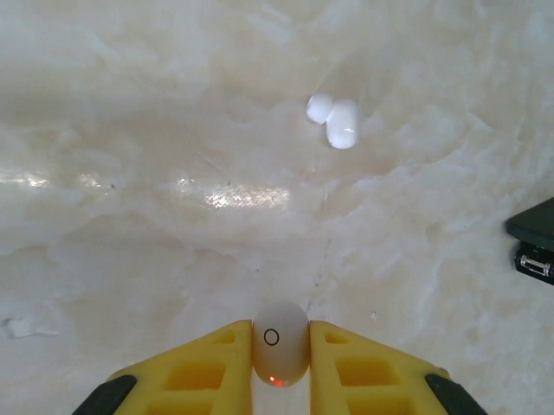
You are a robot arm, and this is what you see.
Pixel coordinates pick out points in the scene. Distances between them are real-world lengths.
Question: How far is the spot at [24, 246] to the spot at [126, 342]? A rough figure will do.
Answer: Roughly 52 millimeters

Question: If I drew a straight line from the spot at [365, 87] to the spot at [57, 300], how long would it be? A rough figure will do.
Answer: Roughly 157 millimeters

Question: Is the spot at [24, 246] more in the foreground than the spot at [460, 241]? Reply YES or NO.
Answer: YES

